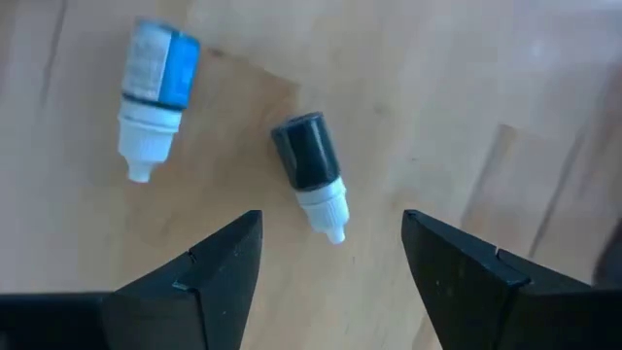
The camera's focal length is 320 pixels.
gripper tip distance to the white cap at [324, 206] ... 0.009 m.
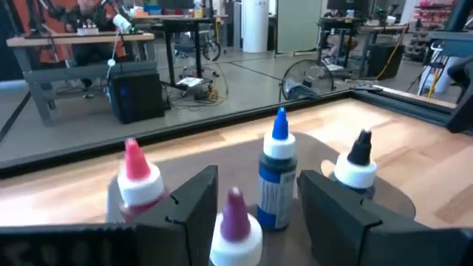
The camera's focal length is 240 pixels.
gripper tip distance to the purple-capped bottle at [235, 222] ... 0.053 m.
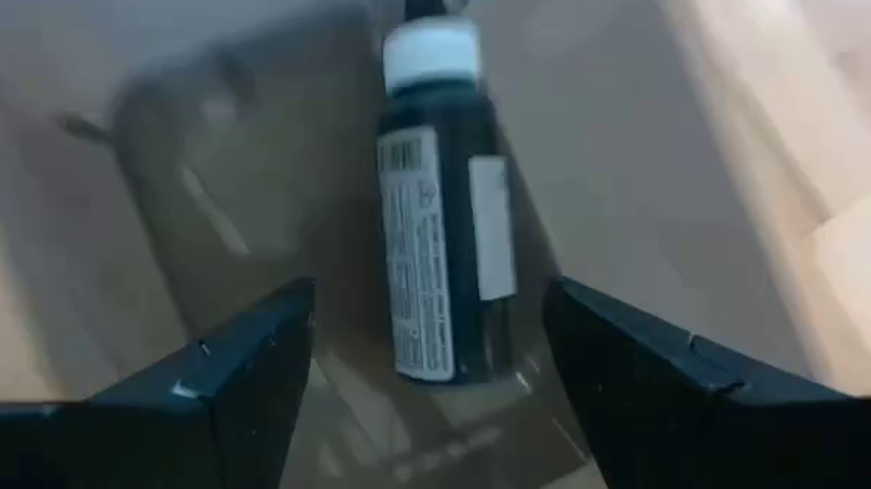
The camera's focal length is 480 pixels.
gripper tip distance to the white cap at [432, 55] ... 0.059 m.
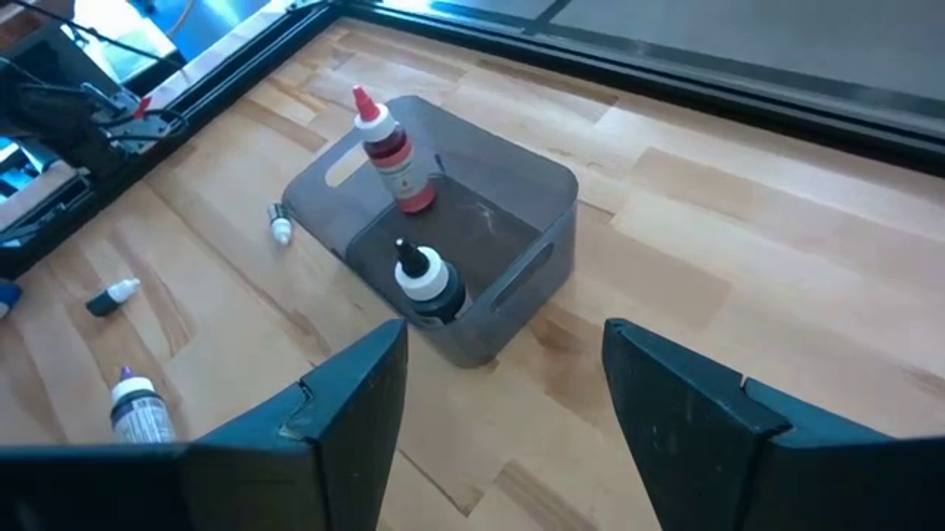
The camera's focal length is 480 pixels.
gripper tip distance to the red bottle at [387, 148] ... 0.286 m.
